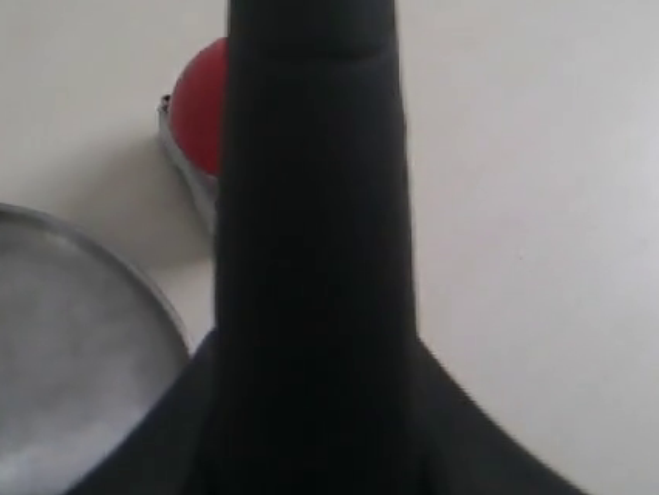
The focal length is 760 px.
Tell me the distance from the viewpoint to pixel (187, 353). 32.8 cm.
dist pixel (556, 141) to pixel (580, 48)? 8.0 cm.
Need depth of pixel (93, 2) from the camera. 45.3 cm.
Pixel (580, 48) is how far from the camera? 46.5 cm.
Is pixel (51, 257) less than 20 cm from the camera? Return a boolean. False
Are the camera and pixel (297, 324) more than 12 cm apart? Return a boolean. False
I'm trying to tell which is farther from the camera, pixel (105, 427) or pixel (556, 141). Pixel (556, 141).
